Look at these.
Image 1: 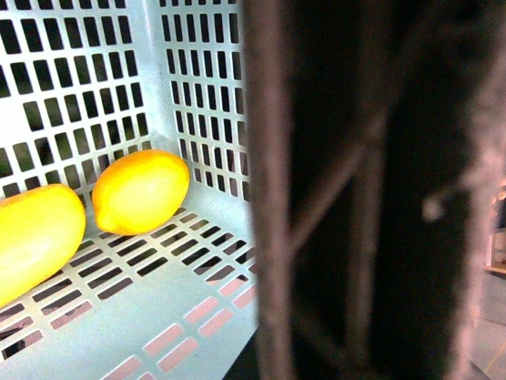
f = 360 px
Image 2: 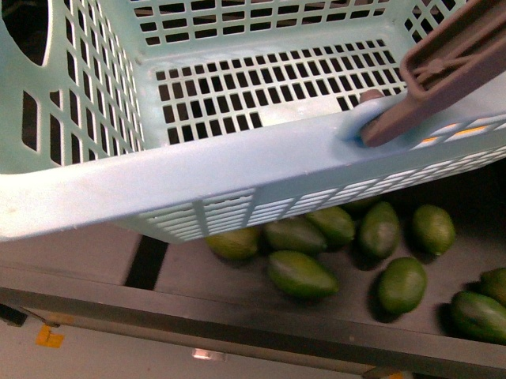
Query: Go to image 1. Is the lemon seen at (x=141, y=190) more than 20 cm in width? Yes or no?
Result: no
